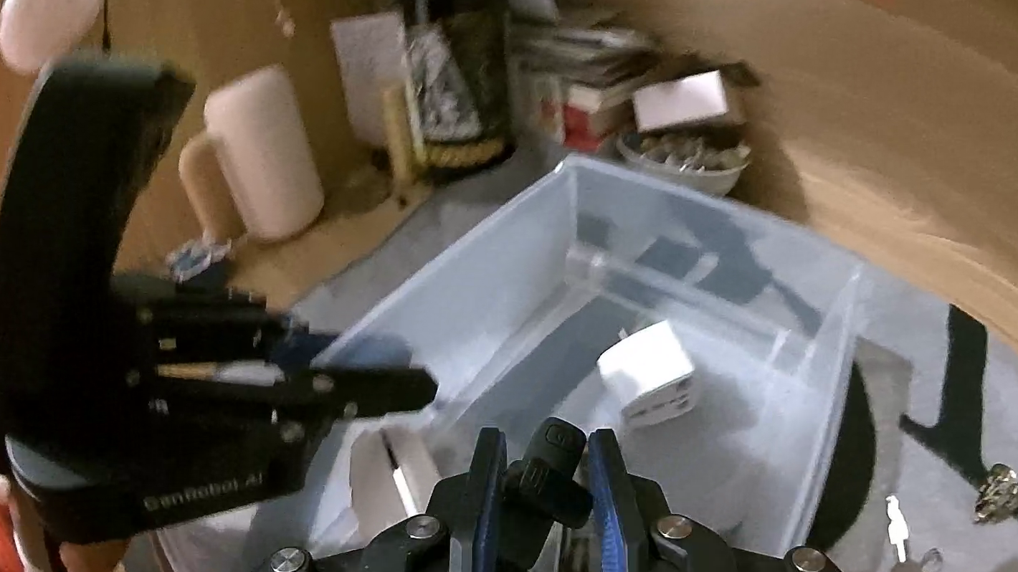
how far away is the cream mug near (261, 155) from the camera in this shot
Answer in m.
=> 0.281 m.
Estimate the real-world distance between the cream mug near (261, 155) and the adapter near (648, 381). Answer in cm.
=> 33.1 cm.
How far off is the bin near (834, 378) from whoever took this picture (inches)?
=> 5.0 in.
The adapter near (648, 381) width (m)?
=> 0.035 m.
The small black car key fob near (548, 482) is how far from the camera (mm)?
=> 107 mm.
